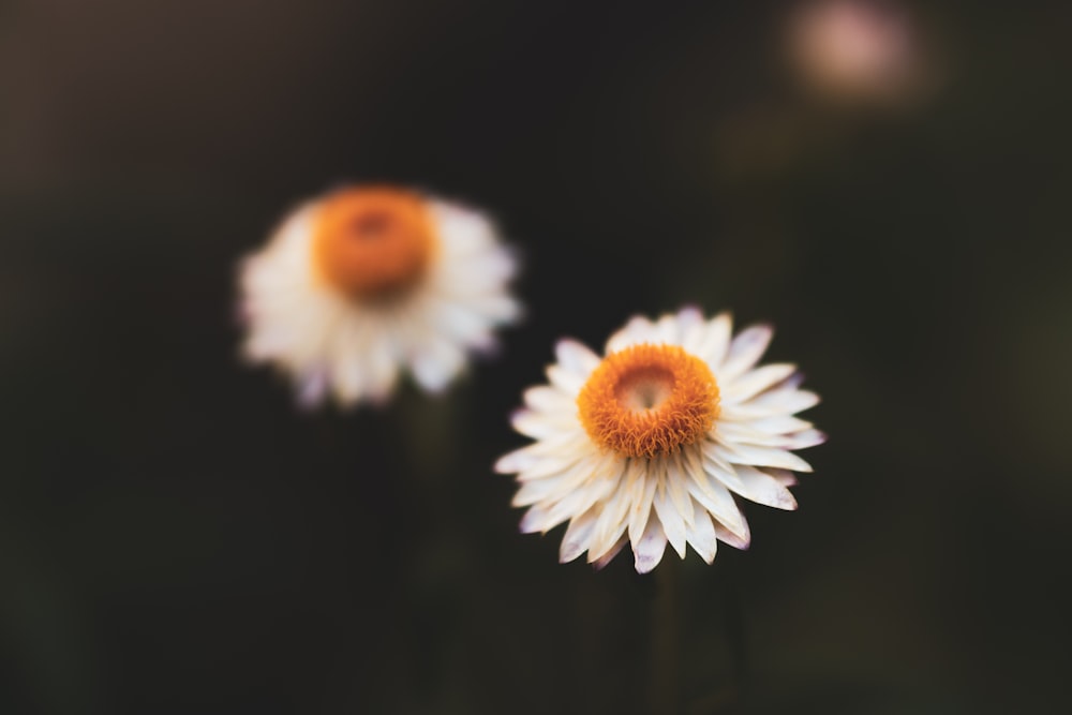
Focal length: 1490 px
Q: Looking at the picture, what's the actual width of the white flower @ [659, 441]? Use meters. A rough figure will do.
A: 0.04
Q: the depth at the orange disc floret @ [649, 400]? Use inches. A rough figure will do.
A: 7
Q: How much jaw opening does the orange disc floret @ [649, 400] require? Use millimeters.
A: 16
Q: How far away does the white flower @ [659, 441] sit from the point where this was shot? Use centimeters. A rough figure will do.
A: 17
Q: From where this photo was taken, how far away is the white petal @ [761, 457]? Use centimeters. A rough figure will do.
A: 17
